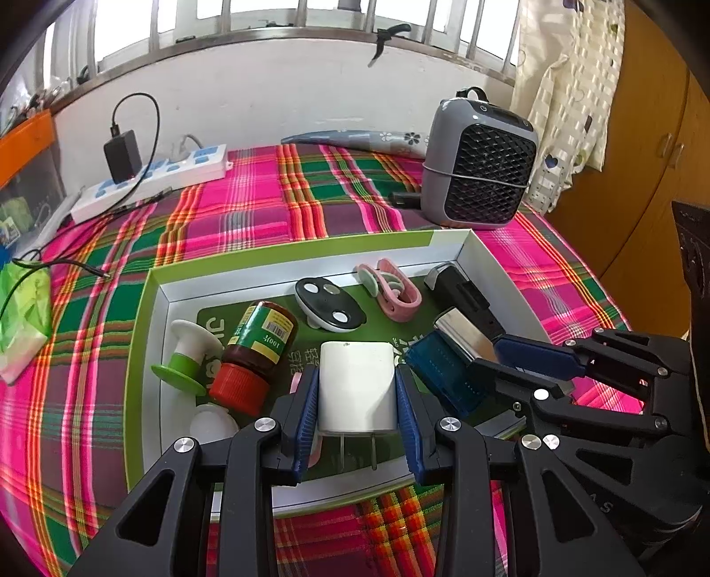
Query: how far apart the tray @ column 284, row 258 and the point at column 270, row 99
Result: 43.2 cm
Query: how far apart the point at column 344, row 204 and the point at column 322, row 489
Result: 23.2 cm
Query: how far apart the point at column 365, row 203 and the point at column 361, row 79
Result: 38.7 cm
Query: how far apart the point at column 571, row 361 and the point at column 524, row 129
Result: 20.3 cm
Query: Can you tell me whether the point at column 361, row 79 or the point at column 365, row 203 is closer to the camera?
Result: The point at column 365, row 203
